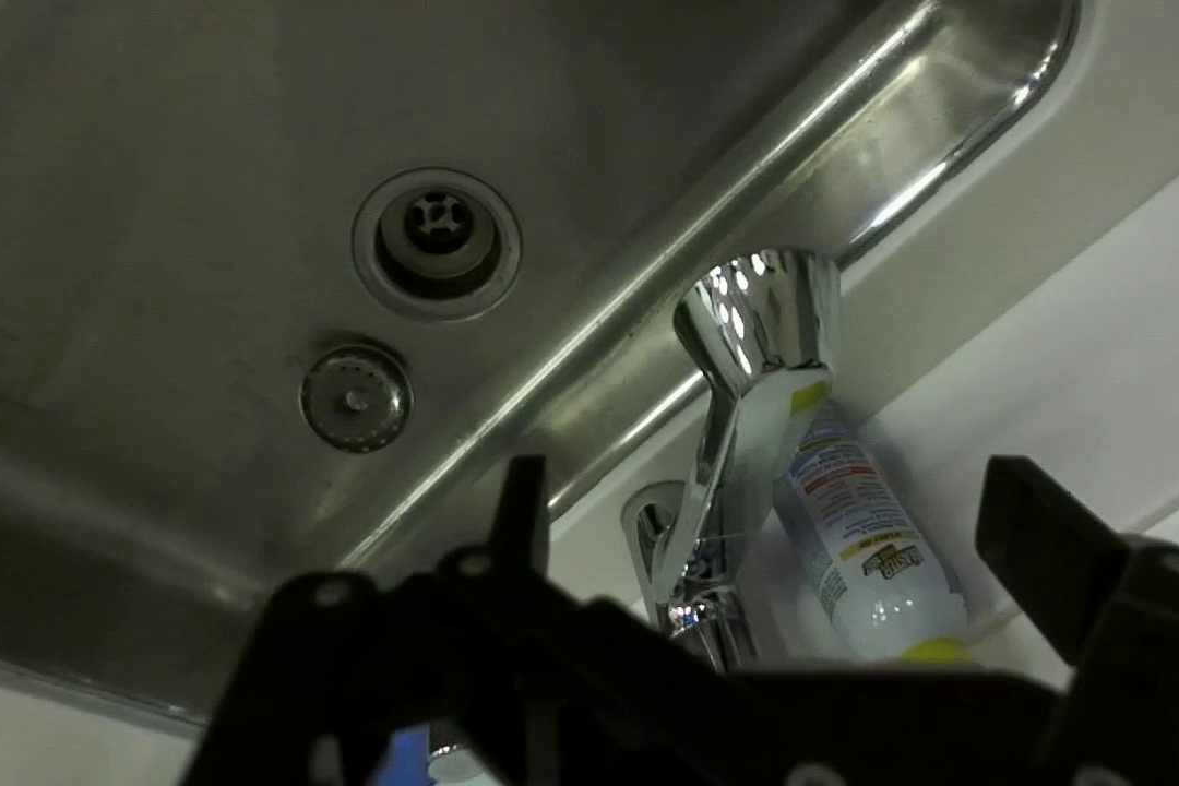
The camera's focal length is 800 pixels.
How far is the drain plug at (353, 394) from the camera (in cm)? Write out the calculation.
Real size ~ 7.8 cm
Edges: (324, 355), (389, 441)
Size in pixels = sqrt((389 - 324)**2 + (441 - 355)**2) = 108 px
Distance from the camera = focal length * real size / size in pixels = 800 * 7.8 / 108 = 57.8 cm
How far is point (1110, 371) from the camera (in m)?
0.460
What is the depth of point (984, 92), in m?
0.462
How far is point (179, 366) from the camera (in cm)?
56.6
